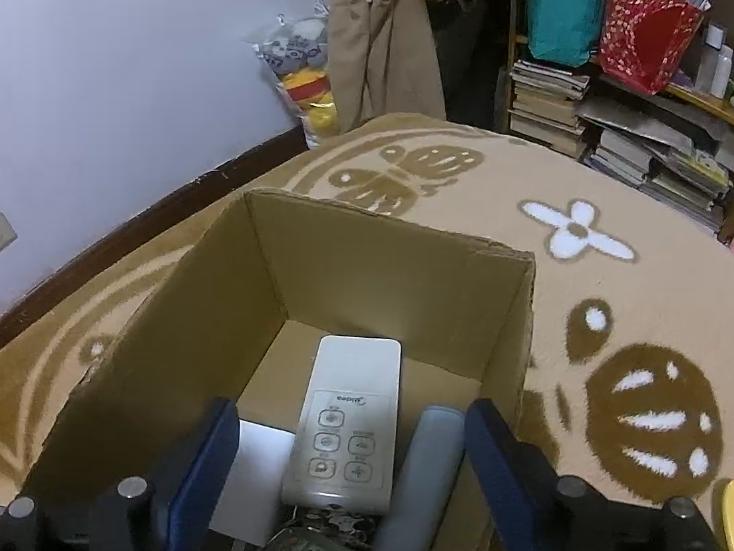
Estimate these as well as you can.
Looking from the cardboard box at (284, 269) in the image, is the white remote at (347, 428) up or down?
down

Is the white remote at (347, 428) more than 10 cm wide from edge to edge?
no

